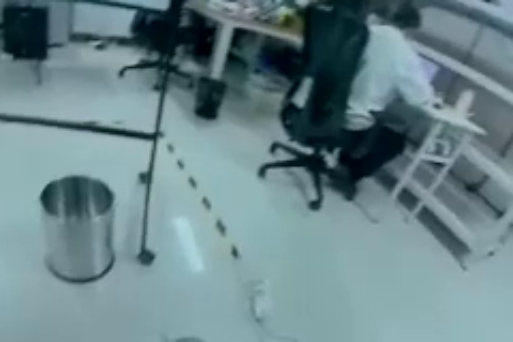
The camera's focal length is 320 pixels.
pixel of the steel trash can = column 78, row 227
